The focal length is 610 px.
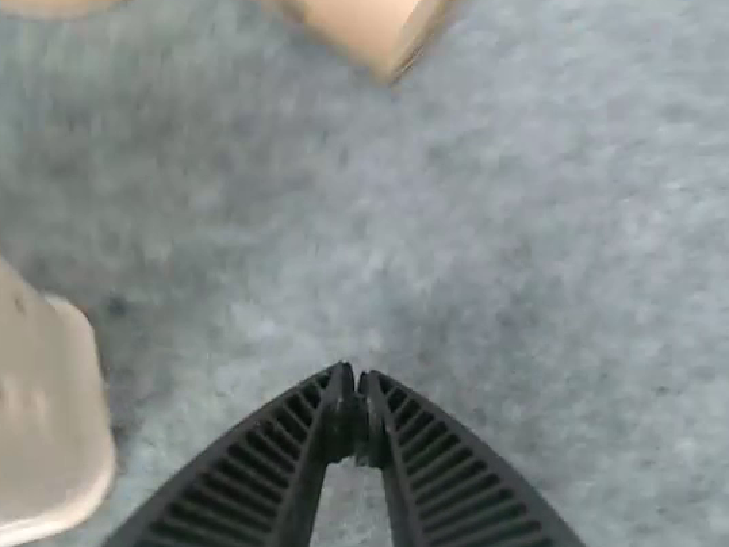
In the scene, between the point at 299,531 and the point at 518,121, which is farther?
the point at 518,121

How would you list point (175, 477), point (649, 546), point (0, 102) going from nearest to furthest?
point (175, 477)
point (649, 546)
point (0, 102)

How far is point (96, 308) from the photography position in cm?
21.2

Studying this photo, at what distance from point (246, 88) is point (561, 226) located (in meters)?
0.135

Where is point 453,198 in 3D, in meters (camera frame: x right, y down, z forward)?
(0.034, -0.029, 0.236)

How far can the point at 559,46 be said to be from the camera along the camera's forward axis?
0.265 meters

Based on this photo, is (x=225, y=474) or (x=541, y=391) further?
(x=541, y=391)

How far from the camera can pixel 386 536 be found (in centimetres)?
19.4

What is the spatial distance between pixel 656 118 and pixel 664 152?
0.016 m

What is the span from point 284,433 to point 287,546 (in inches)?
0.86

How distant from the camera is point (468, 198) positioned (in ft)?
0.775

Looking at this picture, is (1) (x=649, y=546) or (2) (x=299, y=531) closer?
(2) (x=299, y=531)

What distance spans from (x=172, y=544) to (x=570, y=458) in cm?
15.8

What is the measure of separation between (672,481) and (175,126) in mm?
219

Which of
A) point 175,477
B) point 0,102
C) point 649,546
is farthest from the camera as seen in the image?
point 0,102

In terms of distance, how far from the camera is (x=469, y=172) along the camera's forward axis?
0.240 metres

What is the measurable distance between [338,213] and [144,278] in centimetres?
7.2

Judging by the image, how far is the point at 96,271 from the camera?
21.6cm

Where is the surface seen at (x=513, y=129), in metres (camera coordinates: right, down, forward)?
(0.061, -0.059, 0.249)

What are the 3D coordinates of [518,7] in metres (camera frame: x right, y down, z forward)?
(0.068, -0.118, 0.271)

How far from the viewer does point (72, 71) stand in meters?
0.242

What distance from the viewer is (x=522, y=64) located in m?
0.261

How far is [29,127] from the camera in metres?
0.233
